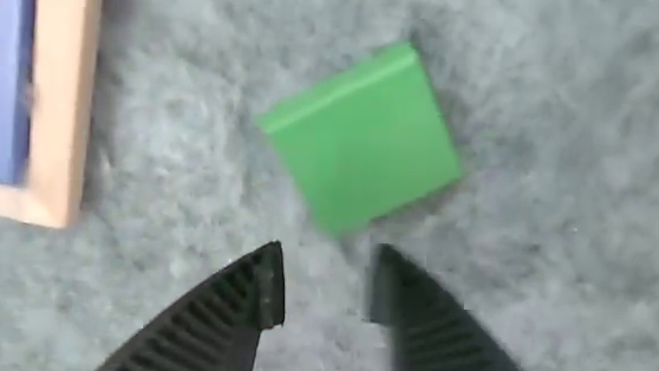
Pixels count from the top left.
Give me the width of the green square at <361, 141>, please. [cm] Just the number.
3.8
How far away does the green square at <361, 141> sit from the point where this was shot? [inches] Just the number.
5.0
